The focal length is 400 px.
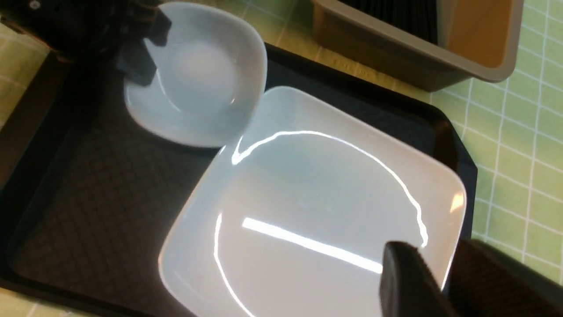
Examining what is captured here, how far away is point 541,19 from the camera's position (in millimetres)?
576

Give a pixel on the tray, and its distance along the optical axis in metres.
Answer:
(88, 198), 0.353 metres

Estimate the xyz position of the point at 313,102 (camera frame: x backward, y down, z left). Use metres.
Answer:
(-0.433, -0.066, -0.036)

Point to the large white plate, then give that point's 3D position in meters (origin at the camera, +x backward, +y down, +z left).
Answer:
[308, 207], at (-0.396, 0.044, -0.028)

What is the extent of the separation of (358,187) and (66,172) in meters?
0.28

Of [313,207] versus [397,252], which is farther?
[313,207]

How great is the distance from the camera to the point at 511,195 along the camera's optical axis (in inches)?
18.22

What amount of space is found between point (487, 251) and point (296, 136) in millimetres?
318

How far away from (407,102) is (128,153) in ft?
0.99

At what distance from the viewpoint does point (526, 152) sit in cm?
48.9

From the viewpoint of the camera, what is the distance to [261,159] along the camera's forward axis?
40.2 cm

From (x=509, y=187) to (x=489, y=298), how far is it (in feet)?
1.38

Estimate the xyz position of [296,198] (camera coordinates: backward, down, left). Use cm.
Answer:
(-39.6, 3.6, -1.6)

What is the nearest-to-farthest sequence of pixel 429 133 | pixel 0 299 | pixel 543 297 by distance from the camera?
pixel 543 297 → pixel 0 299 → pixel 429 133

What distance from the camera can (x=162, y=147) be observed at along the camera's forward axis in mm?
383

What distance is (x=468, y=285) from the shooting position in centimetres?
11.2

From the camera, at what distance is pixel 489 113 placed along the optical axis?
49.6 cm

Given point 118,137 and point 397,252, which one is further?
point 118,137

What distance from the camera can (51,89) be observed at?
13.79 inches
